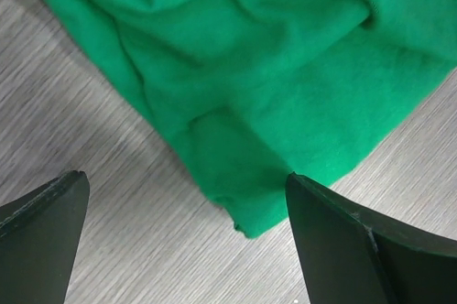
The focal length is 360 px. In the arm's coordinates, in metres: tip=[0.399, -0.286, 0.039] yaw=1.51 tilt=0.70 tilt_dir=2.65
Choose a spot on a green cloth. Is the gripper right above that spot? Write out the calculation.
Green cloth: at (273, 41)
Where the gripper would land: (170, 163)
Gap right in the picture ≈ 0.024 m
Gap up in the picture ≈ 0.056 m
Picture right, in the arm's axes = (cos(yaw), sin(yaw)) = (cos(1.51), sin(1.51)) = (0.061, 0.998)
Picture up, in the arm's axes = (-sin(yaw), cos(yaw)) = (-0.998, 0.061)
Move = gap right × picture right + gap up × picture up = 0.024 × (0.061, 0.998) + 0.056 × (-0.998, 0.061) = (-0.054, 0.027) m
New position = tip + move = (0.399, -0.286) + (-0.054, 0.027) = (0.345, -0.259) m
Distance to move = √((-0.054)² + 0.027²) = 0.060 m
Lined up (within 0.02 m)? 0.060 ≥ 0.02, so no
